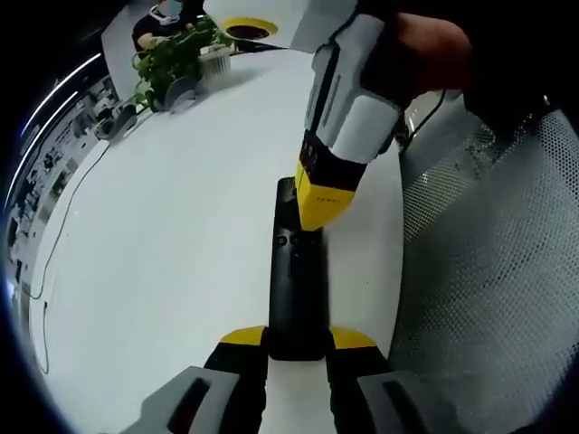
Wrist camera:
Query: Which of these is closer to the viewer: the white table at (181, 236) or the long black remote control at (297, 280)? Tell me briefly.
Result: The long black remote control, I think.
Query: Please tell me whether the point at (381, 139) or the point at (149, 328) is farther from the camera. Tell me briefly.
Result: The point at (149, 328), I'd say.
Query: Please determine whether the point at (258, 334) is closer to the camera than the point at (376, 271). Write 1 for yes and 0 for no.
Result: 1
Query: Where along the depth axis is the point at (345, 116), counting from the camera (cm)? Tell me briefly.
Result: The camera is 6.4 cm from the point at (345, 116).
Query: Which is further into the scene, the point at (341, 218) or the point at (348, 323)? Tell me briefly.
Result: The point at (341, 218) is deeper.
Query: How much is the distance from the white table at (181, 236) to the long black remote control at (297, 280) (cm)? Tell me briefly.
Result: It comes to 12.3 cm.
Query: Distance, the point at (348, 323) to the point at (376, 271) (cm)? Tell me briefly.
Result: I get 4.7 cm.
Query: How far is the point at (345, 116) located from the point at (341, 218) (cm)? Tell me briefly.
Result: About 11.2 cm.
